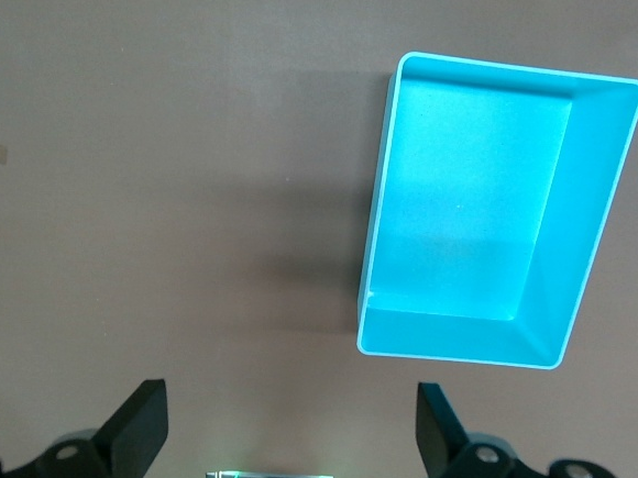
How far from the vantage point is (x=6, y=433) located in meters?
0.632

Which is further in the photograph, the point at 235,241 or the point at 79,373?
the point at 79,373

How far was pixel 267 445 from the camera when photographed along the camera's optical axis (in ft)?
2.099

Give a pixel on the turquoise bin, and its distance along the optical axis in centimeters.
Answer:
(486, 210), 53.6 centimeters

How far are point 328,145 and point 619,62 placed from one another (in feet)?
1.150

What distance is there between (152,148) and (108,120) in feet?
0.193

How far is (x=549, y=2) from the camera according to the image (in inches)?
18.33

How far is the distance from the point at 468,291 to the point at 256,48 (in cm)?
40.3

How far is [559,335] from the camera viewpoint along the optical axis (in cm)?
48.4

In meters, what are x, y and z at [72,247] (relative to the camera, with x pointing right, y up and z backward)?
(-0.318, -0.011, -0.548)

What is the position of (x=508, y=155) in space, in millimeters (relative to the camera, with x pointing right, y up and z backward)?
(232, 102, -515)

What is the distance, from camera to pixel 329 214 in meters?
0.536

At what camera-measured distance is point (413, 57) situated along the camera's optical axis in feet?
1.299

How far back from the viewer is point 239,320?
0.578 m

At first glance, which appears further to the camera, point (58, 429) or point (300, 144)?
point (58, 429)

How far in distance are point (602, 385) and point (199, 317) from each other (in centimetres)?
58.6

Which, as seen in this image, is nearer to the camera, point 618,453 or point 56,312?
point 56,312

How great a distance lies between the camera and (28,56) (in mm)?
482
